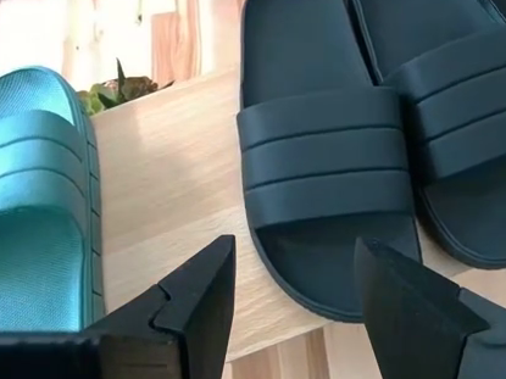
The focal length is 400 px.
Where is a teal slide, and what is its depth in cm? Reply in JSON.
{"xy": [0, 243], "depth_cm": 22.9}
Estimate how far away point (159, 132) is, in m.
0.285
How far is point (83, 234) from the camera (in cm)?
23.1
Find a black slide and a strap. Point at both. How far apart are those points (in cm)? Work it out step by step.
Black slide: at (320, 131), depth: about 20.9 cm
Strap: at (18, 176), depth: about 21.4 cm
Offset in the image plane: about 16.5 cm
Depth offset = 21.4 - 20.9 = 0.5 cm
Straight-line distance = sqrt(offset in the image plane^2 + depth offset^2) = sqrt(16.5^2 + 0.5^2) = 16.5 cm
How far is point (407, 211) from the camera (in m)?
0.207
